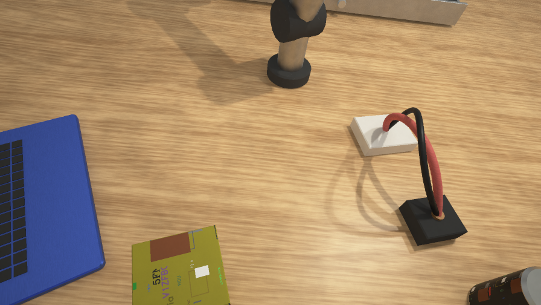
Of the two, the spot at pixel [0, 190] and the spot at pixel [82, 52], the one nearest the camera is the spot at pixel [0, 190].
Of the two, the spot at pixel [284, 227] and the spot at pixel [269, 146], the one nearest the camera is the spot at pixel [284, 227].
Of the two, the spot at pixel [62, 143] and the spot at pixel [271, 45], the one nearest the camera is the spot at pixel [62, 143].
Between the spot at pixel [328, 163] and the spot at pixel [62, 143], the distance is 0.515 meters.
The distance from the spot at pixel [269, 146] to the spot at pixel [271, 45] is 0.370 meters.
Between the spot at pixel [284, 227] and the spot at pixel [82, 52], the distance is 0.669 meters.
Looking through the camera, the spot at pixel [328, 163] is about 0.575 meters away.
